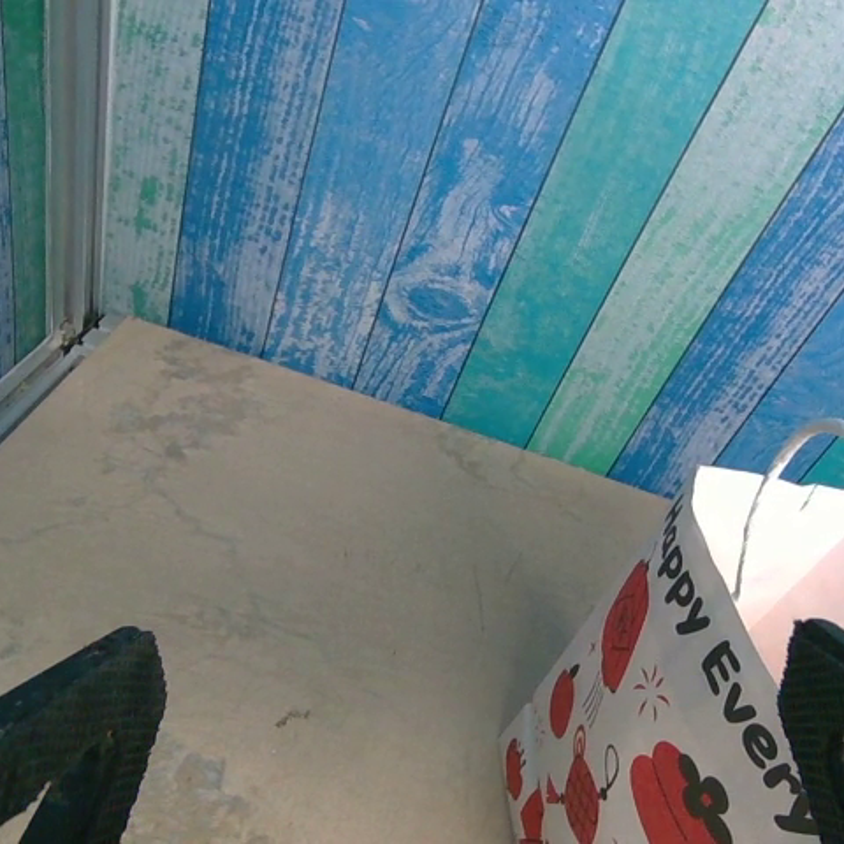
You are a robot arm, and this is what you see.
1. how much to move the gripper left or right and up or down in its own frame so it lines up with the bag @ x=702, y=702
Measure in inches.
right 3.3, then down 5.0
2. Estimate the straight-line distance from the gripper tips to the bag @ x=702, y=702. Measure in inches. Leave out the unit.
7.3
